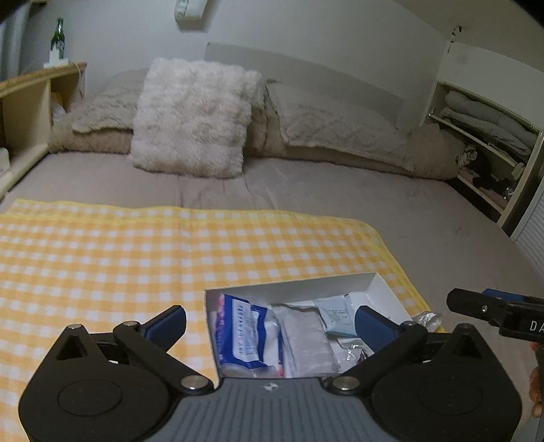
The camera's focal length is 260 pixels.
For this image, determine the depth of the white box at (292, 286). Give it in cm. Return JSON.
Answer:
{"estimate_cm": 39.4}
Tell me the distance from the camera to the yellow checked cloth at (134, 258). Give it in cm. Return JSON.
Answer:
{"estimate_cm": 41.5}
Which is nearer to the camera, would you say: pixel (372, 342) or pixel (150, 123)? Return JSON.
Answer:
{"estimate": "pixel (372, 342)"}
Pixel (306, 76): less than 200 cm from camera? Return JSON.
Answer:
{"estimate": true}
